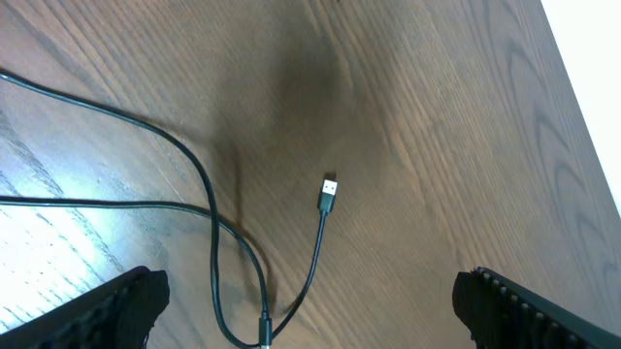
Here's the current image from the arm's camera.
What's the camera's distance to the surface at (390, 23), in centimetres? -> It's about 33.6 cm away.
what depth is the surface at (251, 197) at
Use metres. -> 0.279 m from the camera.
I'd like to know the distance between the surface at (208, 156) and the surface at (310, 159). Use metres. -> ~0.094 m
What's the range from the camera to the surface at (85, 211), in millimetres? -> 227 mm, roughly.
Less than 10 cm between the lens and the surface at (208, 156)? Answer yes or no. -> No
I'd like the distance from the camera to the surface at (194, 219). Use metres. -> The depth is 0.260 m.
